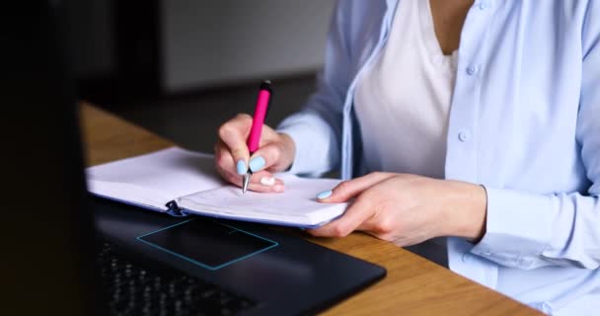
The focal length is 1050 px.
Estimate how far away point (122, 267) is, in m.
0.978
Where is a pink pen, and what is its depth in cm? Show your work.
Location: (258, 124)
Opposite edges: (243, 192), (267, 80)
Size in the image = √((267 - 243)² + (192 - 80)²) = 115 px
True size ≈ 13.2 cm
Distance = focal length × true size / size in the image = 1050 × 13.2 / 115 = 120.5 cm
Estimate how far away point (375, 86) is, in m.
1.329
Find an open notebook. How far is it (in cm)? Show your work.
Location: (208, 191)
Opposite edges: (86, 173), (344, 208)
Size in the image = √((344 - 86)² + (208 - 173)²) = 260 px
True size ≈ 28.5 cm
Distance = focal length × true size / size in the image = 1050 × 28.5 / 260 = 115.1 cm
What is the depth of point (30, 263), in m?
0.725
